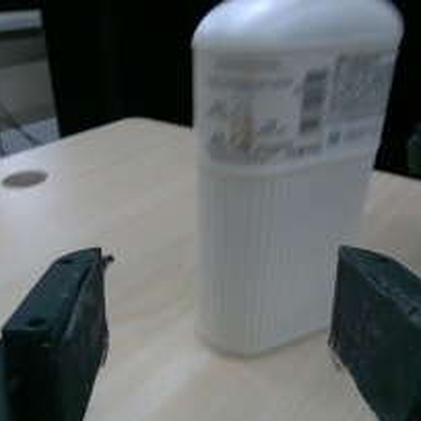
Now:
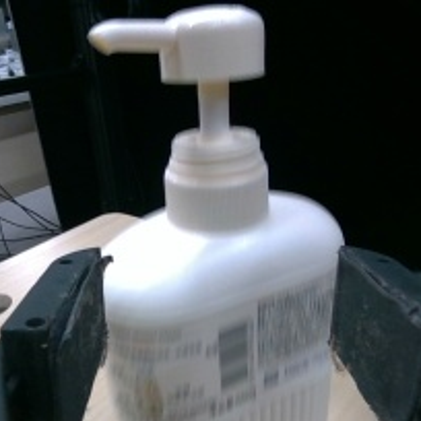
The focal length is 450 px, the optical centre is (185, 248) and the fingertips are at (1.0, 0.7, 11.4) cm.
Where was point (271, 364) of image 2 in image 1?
[337, 122]
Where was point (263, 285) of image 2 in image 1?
[342, 38]
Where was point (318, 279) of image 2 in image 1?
[382, 51]
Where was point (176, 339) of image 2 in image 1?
[275, 69]
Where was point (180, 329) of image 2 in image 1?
[280, 59]
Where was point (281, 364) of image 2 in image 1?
[344, 125]
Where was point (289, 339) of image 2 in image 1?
[353, 102]
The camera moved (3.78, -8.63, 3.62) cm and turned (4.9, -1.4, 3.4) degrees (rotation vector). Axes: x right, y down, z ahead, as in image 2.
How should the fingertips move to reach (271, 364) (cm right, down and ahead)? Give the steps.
In image 1: (337, 122)
Lens distortion: small
Without the rotation = (337, 122) rotated by (-4.9, 1.4, -3.4) degrees = (339, 153)
Shift in y = 153 - 364 = -211 px
Pixels from centre = 153 - 248 = -95 px
Depth = (focal length × move down - pixels from centre × move ahead) / shift = (450 × (-8.63) - (-95) × 3.62) / (-211) = (-3883.5 - (-343.9)) / (-211) = -3539.6 / (-211) = 16.8 cm
Right of the camera = (x - centre x) × depth / focal length = (271 - 185) × 16.8 / 450 = 3.2 cm
Down from the camera = (y - centre y) × depth / focal length = (364 - 248) × 16.8 / 450 = 4.3 cm
Offset = (right, down, depth) - fingertips = (3.2, 4.3, 16.8) - (1.0, 0.7, 11.4) = (2.2, 3.6, 5.4) cm
Would the fingertips close on that exact spot? no
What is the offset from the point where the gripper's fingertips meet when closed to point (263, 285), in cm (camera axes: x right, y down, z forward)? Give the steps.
In image 1: (342, 38)
Lens distortion: small
Without the rotation = (342, 38) rotated by (-4.9, 1.4, -3.4) degrees = (337, 73)
Shift in y = 73 - 285 = -212 px
Pixels from centre = 73 - 248 = -175 px
Depth = (focal length × move down - pixels from centre × move ahead) / shift = (450 × (-8.63) - (-175) × 3.62) / (-212) = (-3883.5 - (-633.5)) / (-212) = -3250 / (-212) = 15.3 cm
Right of the camera = (x - centre x) × depth / focal length = (263 - 185) × 15.3 / 450 = 2.7 cm
Down from the camera = (y - centre y) × depth / focal length = (285 - 248) × 15.3 / 450 = 1.3 cm
Offset = (right, down, depth) - fingertips = (2.7, 1.3, 15.3) - (1.0, 0.7, 11.4) = (1.7, 0.6, 3.9) cm
Would the fingertips close on that exact spot? no
